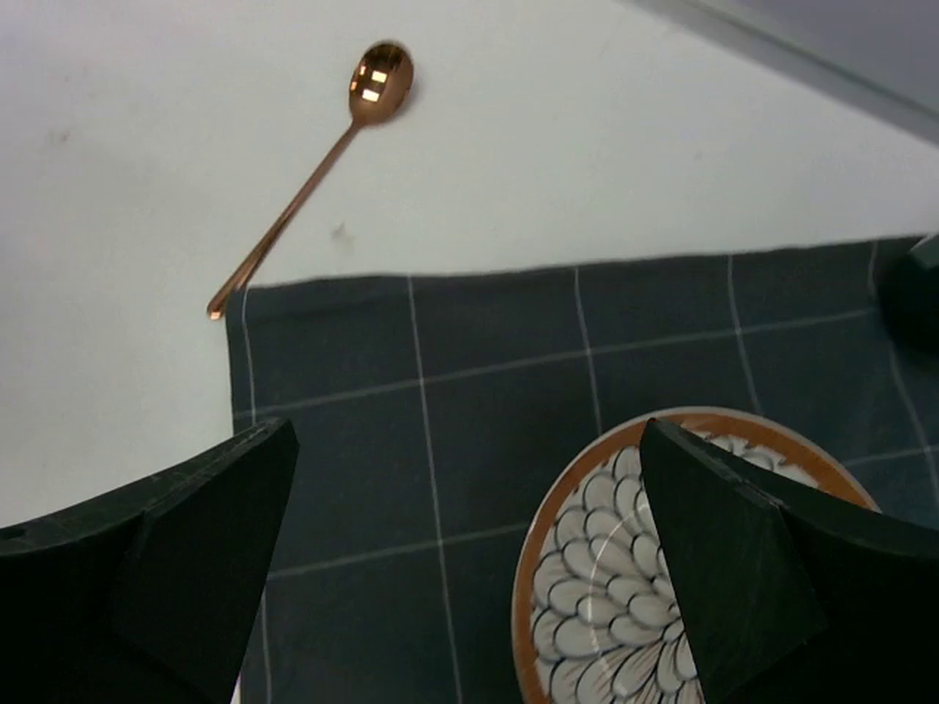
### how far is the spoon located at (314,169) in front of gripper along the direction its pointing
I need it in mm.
approximately 246 millimetres

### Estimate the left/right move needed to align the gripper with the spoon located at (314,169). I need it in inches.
4 inches to the left

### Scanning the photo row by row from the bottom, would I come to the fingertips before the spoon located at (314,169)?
yes

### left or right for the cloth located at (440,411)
left

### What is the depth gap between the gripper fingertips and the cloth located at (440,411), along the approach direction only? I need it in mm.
approximately 107 millimetres

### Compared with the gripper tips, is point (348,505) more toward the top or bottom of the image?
bottom

